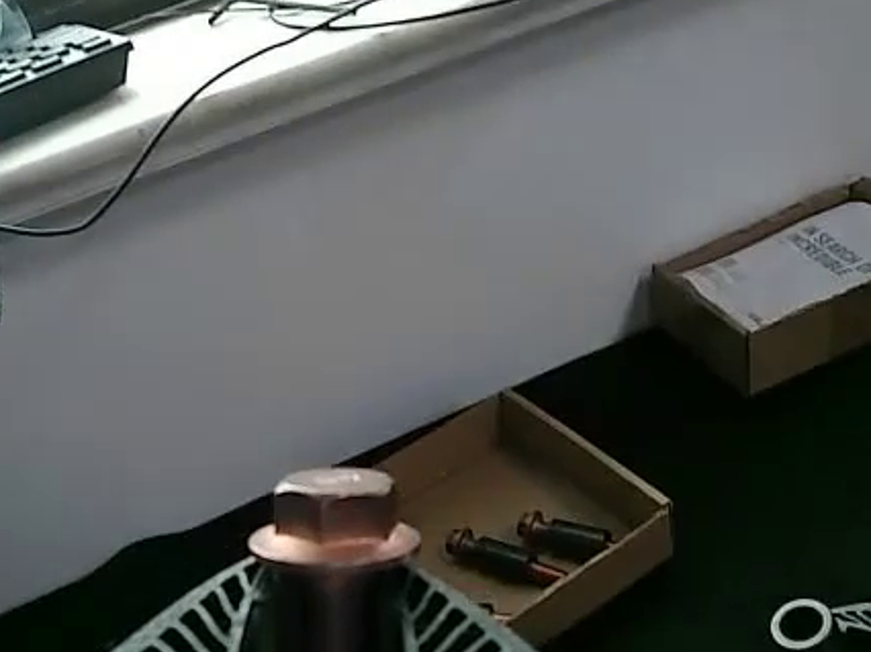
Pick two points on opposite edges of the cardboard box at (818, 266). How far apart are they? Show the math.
Real size ≈ 11.0 cm
Edges: (792, 207), (856, 348)
Size in pixels = √((856 − 792)² + (348 − 207)²) = 155 px
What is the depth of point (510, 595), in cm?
51.7
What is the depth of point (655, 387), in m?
0.639
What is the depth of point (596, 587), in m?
0.500
